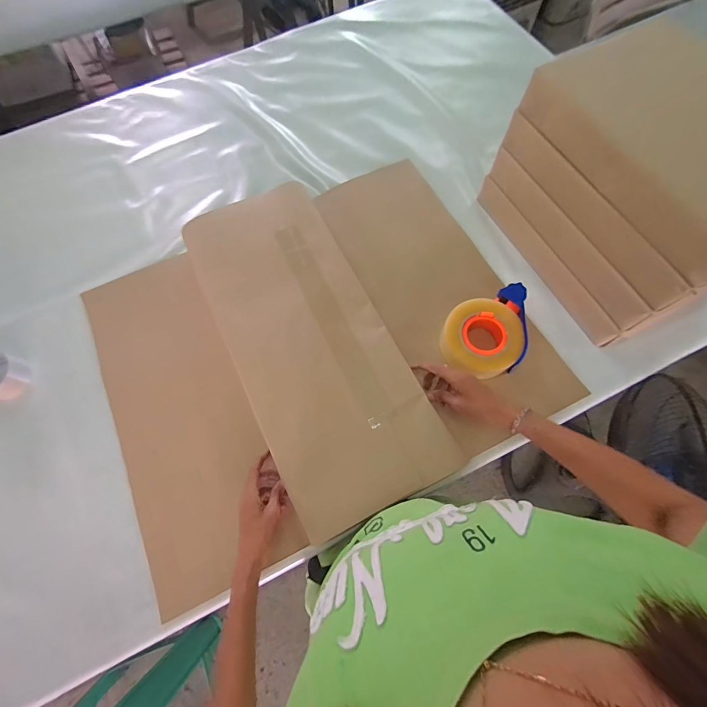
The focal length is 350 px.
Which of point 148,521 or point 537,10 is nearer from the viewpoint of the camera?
point 148,521

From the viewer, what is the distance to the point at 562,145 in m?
0.532

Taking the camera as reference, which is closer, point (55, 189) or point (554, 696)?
point (554, 696)

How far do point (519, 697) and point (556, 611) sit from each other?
5.7 centimetres

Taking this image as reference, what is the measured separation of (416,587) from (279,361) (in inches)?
15.23

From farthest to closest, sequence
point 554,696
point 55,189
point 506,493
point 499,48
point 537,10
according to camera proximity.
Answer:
point 537,10 > point 506,493 > point 499,48 > point 55,189 > point 554,696

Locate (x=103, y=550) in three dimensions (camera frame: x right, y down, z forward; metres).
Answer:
(-0.388, 0.305, 0.534)

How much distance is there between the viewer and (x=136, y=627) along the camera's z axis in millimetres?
497

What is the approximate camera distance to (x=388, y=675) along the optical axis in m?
0.209

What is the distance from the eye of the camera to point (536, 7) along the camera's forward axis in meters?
1.429

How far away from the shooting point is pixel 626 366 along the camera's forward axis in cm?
62.6

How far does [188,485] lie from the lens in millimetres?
547

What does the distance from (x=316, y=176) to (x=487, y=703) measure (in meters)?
0.845

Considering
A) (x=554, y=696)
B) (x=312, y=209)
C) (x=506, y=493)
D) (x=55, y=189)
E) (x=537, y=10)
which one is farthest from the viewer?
(x=537, y=10)

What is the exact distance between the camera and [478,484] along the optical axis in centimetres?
125.0

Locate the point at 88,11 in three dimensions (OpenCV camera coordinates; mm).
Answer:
(-1099, -1420, 1399)

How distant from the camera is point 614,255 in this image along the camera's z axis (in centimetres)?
53.7

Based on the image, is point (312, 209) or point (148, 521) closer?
point (148, 521)

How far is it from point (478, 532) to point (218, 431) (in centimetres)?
42.0

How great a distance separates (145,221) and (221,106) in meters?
0.368

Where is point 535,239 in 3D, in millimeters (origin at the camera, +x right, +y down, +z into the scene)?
(333, -211, 651)

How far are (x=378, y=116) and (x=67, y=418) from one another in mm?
920

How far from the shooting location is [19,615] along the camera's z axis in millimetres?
503
